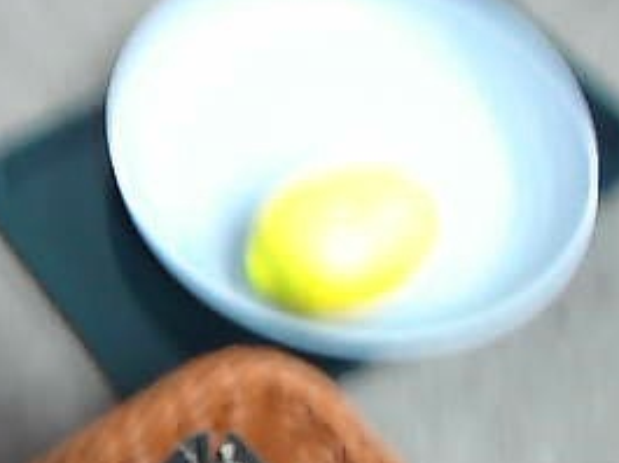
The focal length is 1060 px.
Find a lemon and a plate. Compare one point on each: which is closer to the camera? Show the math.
Lemon: pixel (342, 235), depth: about 38.0 cm
Plate: pixel (220, 90), depth: about 48.0 cm
Depths: 38.0 < 48.0
Answer: lemon
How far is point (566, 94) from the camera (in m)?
0.461
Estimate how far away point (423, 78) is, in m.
0.497
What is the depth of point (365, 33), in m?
0.506
